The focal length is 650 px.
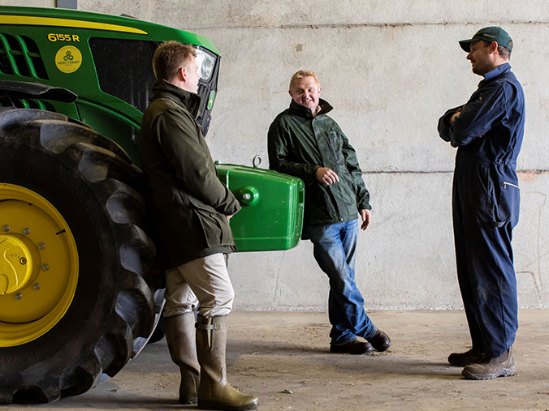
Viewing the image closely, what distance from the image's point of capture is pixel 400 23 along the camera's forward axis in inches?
214

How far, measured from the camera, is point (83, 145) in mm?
2779

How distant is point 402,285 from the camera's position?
17.9 feet

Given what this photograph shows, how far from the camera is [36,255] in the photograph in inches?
114

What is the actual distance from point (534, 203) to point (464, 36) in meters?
1.51

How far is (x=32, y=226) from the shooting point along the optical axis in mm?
2915

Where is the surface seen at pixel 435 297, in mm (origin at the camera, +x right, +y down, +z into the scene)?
(1355, 778, 5441)

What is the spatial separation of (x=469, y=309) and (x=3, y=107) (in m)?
2.65

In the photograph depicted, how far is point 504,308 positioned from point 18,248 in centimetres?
240

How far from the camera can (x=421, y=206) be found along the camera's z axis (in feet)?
17.8

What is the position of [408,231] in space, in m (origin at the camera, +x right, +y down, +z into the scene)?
(1.13, 0.22, 5.44)

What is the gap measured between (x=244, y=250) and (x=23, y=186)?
1.07 meters

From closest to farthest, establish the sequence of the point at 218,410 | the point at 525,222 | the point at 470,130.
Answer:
the point at 218,410 < the point at 470,130 < the point at 525,222

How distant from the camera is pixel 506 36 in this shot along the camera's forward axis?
11.3 feet

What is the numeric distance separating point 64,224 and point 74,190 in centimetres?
18

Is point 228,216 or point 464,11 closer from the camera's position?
point 228,216

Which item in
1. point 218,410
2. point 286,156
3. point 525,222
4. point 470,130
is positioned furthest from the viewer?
point 525,222

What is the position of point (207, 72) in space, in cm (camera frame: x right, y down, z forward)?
(-36, -71, 345)

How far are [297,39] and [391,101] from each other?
0.95 m

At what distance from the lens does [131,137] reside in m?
3.31

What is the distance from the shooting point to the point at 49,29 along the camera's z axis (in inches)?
126

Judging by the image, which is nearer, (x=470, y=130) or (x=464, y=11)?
(x=470, y=130)

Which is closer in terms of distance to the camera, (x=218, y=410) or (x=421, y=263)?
(x=218, y=410)
